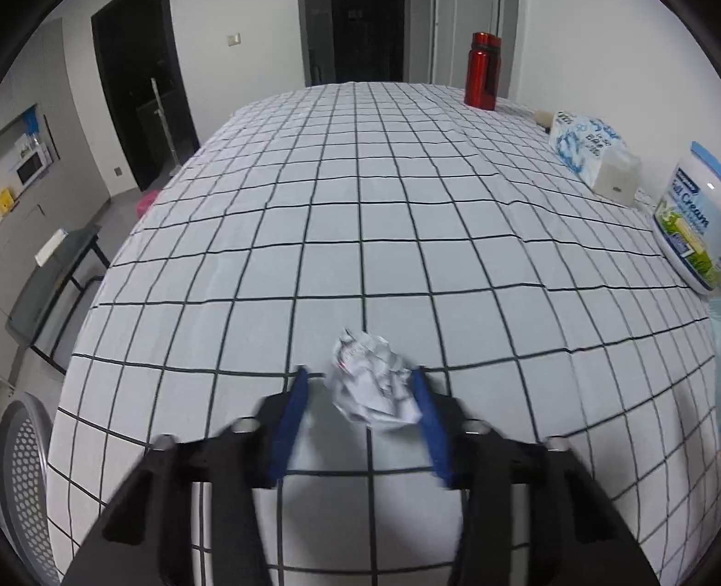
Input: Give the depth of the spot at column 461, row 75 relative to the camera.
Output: 131.4 cm.
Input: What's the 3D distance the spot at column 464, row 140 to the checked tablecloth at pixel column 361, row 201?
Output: 20.5 cm.
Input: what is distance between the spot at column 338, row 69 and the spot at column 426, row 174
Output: 325.5 cm.
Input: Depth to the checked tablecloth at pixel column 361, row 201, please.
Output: 21.6 cm.
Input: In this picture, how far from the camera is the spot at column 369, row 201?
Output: 21.6 cm.
